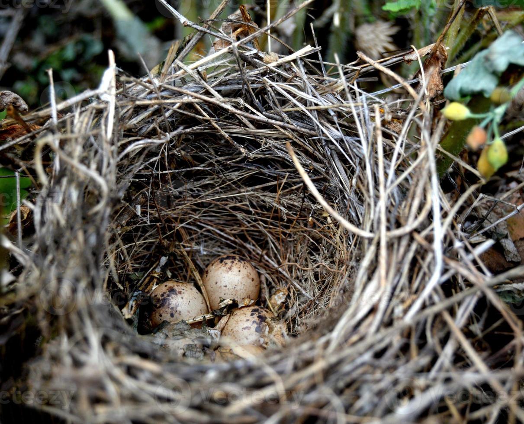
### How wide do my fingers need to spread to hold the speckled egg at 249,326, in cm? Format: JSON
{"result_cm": 1.4}

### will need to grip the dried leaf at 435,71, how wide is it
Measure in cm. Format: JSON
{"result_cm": 0.6}

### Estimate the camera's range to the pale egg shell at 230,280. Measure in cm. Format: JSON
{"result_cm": 19.1}

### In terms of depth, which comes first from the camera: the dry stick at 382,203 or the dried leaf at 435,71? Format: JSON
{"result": "dry stick"}

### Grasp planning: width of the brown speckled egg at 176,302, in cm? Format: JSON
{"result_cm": 1.4}

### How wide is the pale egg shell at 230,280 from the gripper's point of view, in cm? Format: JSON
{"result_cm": 1.3}

